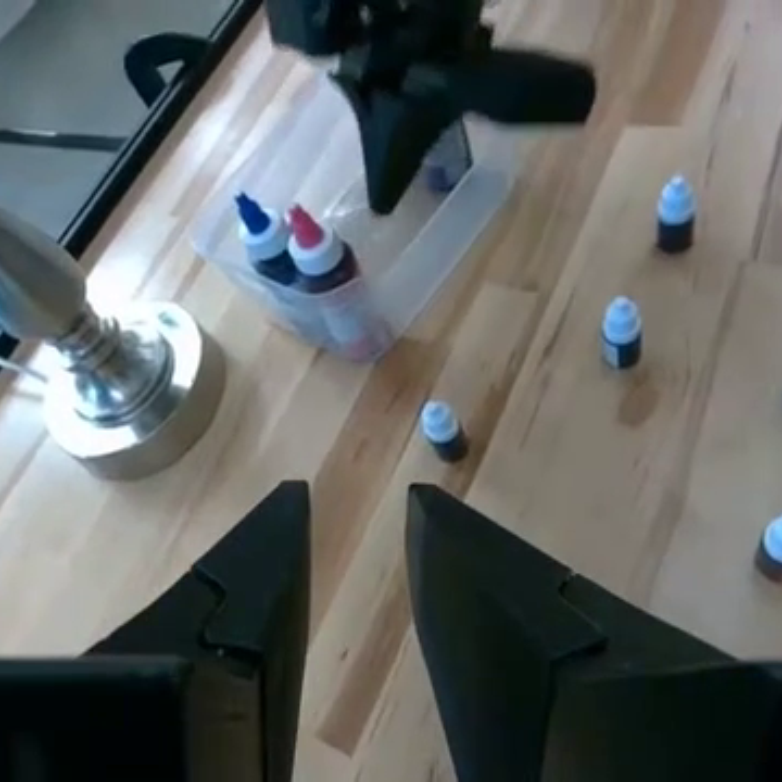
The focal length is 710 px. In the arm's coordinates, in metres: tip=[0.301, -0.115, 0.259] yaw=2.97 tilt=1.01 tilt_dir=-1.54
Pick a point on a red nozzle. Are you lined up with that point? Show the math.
Red nozzle: pixel (309, 231)
Going straight down, the gripper lands at: (507, 773)
Offset right in the image ≈ -0.055 m
Offset up in the image ≈ 0.250 m
Image right, in the arm's axes = (cos(yaw), sin(yaw)) = (cos(2.97), sin(2.97)) = (-0.985, 0.171)
Image up, in the arm's axes = (-sin(yaw), cos(yaw)) = (-0.171, -0.985)
Move = offset right × image right + offset up × image up = -0.055 × (-0.985, 0.171) + 0.250 × (-0.171, -0.985) = (0.011, -0.256) m
New position = tip + move = (0.301, -0.115) + (0.011, -0.256) = (0.312, -0.371) m
Distance to move = √(0.011² + (-0.256)²) = 0.256 m
Lined up (within 0.02 m)? 0.256 ≥ 0.02, so no
